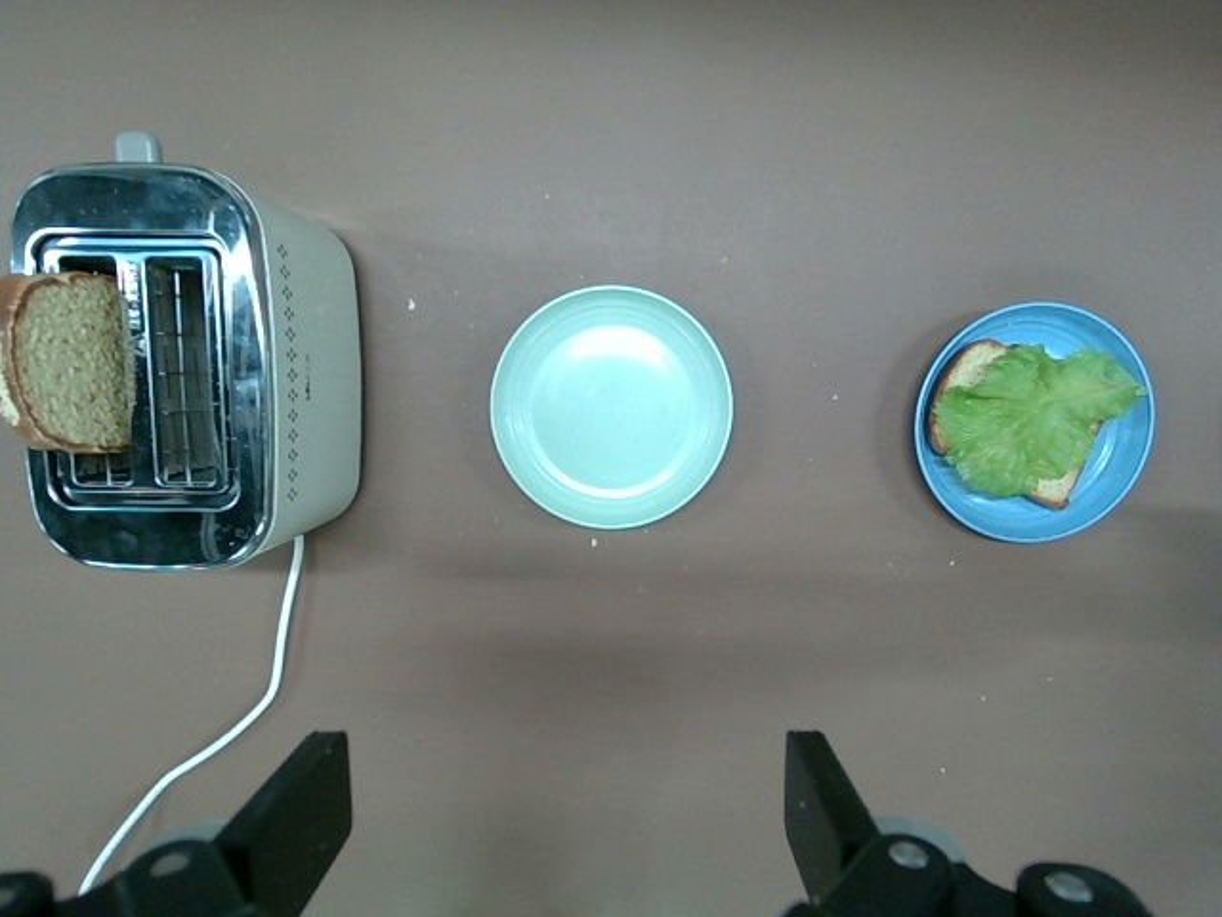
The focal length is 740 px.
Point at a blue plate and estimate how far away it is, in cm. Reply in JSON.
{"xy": [1127, 461], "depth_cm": 60.8}
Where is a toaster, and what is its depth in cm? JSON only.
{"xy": [289, 365], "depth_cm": 47.8}
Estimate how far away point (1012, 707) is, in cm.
65.8
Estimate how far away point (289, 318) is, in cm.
47.9
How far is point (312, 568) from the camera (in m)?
0.65
